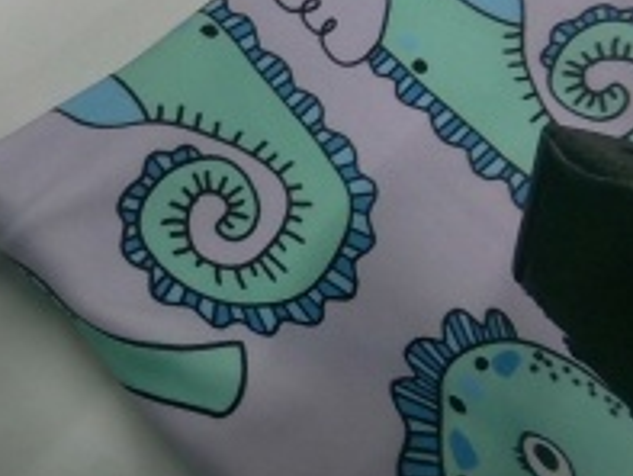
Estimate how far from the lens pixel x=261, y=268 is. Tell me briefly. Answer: 0.107 metres or so.
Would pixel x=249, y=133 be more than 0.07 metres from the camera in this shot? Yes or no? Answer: Yes.
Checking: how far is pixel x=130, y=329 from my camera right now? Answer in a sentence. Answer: It's about 0.095 metres away.
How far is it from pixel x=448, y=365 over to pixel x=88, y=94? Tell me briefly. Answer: Just about 0.070 metres.
